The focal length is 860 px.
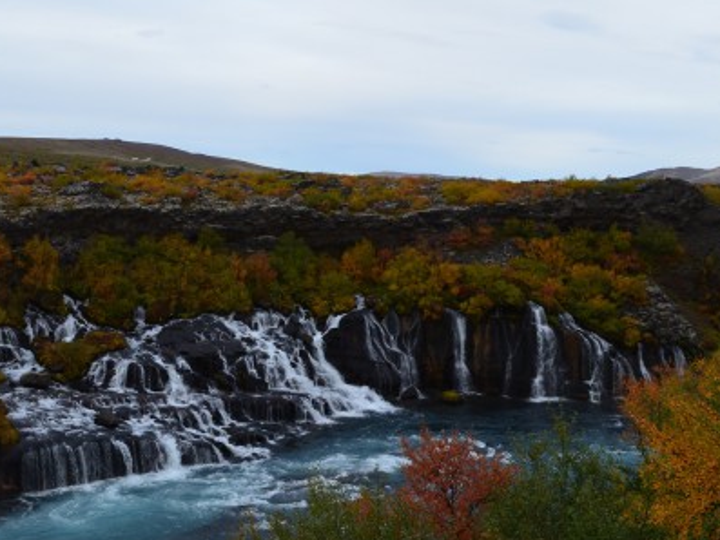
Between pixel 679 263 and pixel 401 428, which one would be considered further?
pixel 679 263

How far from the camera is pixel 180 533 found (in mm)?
34147

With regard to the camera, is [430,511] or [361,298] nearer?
[430,511]

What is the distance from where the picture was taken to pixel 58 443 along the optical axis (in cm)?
4020

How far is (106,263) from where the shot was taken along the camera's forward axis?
6289 centimetres

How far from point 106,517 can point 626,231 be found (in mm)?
54814

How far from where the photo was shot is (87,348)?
5224 centimetres

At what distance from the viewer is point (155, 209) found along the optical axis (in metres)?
67.9

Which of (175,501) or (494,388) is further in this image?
(494,388)

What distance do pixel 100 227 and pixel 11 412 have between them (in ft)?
82.6

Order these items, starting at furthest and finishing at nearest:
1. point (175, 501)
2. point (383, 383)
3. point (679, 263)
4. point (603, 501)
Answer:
point (679, 263)
point (383, 383)
point (175, 501)
point (603, 501)

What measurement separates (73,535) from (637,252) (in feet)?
179

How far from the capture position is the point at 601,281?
67.5 meters

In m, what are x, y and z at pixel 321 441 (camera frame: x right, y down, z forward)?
(-2.12, 9.52, 47.59)

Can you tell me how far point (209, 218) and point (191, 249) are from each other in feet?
15.2

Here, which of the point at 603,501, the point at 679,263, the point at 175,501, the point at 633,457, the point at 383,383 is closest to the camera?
the point at 603,501

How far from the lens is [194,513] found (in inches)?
1430

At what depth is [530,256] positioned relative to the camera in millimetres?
71561

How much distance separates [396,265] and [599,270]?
15.8m

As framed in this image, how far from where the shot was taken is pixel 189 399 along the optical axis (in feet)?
162

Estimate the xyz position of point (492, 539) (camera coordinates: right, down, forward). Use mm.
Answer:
(3222, 6586, 21193)

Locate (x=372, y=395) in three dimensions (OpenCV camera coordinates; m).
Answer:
(0.81, 8.31, 56.80)

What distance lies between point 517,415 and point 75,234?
35.5 metres
